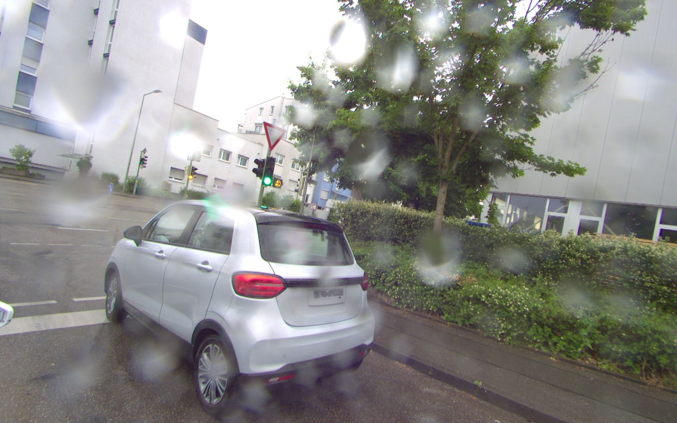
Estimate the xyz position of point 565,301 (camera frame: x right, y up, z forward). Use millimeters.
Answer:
(3705, -1271, 5716)

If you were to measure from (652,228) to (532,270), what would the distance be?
372 inches

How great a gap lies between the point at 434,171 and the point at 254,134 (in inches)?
1605

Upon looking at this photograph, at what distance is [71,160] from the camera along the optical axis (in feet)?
105

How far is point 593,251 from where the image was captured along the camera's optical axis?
20.2ft

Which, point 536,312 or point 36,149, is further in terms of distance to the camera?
point 36,149

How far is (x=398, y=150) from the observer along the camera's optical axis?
8.79 m

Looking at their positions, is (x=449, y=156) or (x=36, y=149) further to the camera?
(x=36, y=149)

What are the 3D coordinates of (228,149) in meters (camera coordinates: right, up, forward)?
(-12.90, 7.99, 40.26)

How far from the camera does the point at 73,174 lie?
30.9m

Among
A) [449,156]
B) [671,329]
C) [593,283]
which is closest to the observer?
[671,329]

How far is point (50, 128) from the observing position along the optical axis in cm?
3037

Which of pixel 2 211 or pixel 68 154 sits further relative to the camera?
pixel 68 154

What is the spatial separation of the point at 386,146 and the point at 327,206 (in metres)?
46.5

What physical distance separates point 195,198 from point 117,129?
841cm

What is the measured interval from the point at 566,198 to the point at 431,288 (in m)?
11.6

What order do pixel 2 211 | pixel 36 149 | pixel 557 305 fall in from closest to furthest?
pixel 557 305 → pixel 2 211 → pixel 36 149

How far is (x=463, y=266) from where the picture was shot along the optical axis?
7568 mm

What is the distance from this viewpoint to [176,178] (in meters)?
36.0

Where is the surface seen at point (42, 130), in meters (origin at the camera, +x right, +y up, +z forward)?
(-25.65, 7.52, 29.97)

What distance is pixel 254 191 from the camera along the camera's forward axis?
146 ft

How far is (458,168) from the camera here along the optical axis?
8.58 meters

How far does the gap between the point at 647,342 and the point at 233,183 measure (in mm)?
41450
